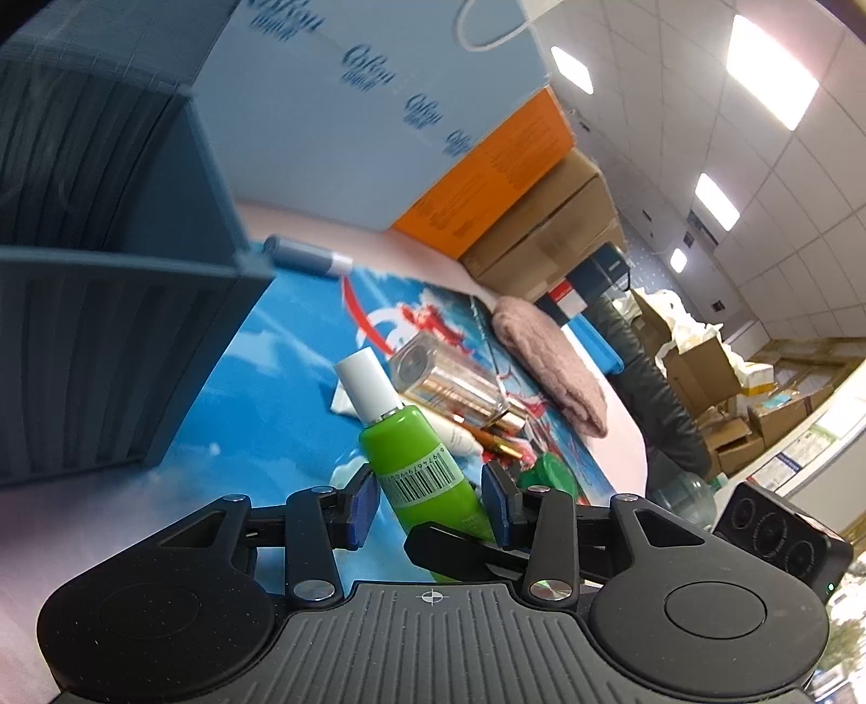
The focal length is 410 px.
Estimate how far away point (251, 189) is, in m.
0.266
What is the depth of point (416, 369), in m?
0.265
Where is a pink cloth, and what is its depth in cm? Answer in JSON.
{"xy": [527, 331], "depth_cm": 53.3}
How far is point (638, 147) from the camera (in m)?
3.914
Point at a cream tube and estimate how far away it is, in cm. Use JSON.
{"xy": [461, 436], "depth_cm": 26.8}
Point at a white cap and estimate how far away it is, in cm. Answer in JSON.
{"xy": [368, 387], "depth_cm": 13.3}
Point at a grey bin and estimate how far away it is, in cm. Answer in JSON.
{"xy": [130, 274], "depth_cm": 5.6}
